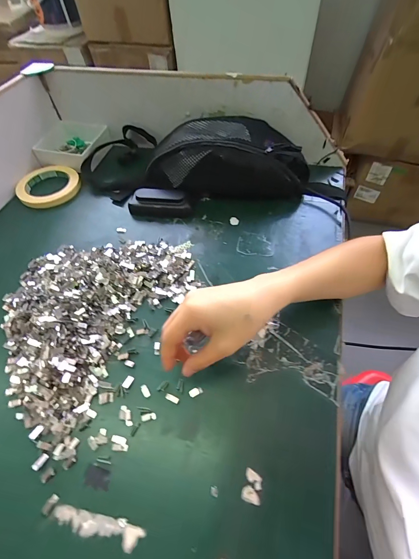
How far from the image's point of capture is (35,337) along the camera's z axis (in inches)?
13.40

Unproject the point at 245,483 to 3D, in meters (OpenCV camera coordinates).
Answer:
(0.033, 0.190, 0.255)

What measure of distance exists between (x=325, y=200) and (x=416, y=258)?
0.212 metres

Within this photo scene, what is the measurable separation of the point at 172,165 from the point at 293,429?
0.422 m

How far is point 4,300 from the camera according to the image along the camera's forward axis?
0.396 meters

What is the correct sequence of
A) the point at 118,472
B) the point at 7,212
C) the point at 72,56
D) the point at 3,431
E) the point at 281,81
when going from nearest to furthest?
the point at 118,472 < the point at 3,431 < the point at 281,81 < the point at 7,212 < the point at 72,56

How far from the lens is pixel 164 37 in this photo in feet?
3.888

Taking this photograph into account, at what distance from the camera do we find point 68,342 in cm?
33.2

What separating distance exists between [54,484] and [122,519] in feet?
0.240

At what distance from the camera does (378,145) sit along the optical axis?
1113 millimetres

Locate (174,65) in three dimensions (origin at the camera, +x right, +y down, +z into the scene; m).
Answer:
(-0.147, -0.909, 1.261)

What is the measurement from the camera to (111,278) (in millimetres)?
388

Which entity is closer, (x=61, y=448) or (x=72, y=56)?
(x=61, y=448)

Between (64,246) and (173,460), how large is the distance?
1.158ft

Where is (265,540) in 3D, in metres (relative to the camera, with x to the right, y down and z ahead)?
(0.047, 0.221, 0.230)

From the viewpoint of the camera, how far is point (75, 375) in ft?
1.037

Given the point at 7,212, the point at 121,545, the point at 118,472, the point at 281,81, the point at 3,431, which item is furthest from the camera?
the point at 7,212

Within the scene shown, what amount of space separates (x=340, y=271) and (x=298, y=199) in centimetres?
21.3

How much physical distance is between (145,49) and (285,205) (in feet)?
3.805

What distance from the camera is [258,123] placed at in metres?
0.489

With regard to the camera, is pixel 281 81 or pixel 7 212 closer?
pixel 281 81

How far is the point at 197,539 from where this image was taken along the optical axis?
234 millimetres

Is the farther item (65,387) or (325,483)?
(65,387)
